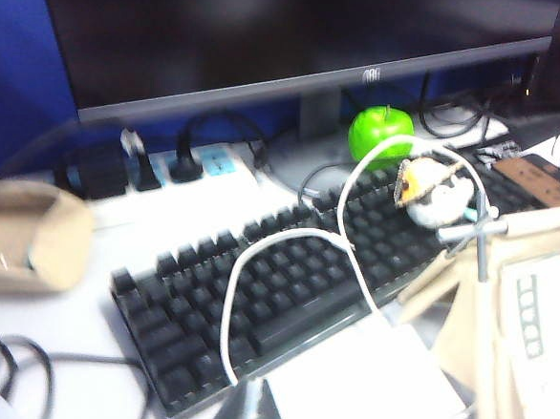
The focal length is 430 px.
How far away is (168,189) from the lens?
49.1 centimetres

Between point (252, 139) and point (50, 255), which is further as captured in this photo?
point (252, 139)

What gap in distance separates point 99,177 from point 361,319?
0.971ft

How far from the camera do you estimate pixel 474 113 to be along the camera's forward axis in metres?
0.727

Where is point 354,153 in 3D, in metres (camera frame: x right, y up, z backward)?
(0.094, 0.071, -0.544)

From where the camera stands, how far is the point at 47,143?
1.081 ft

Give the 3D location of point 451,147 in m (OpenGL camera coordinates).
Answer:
(0.253, 0.092, -0.634)

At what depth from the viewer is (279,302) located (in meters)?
0.350

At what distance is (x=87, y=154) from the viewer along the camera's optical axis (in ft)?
1.496

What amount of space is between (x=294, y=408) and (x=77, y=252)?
0.243 meters

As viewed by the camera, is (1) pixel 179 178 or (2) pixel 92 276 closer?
(2) pixel 92 276

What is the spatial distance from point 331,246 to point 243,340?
0.127m

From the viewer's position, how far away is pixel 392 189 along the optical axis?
0.469 m

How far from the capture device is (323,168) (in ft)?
1.823

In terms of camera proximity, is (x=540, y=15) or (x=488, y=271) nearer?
(x=488, y=271)

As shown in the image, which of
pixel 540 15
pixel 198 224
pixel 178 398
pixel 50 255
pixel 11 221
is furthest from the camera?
pixel 540 15

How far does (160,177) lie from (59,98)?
0.144m

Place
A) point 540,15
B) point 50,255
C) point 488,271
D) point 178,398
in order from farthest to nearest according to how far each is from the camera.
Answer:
1. point 540,15
2. point 50,255
3. point 178,398
4. point 488,271

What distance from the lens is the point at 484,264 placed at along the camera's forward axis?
26.1 cm

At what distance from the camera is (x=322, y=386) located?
0.328 metres

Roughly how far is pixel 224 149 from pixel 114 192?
150 mm

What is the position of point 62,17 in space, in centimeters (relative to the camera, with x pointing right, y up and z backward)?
(-16.6, 14.7, -34.1)

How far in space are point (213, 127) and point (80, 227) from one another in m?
0.254
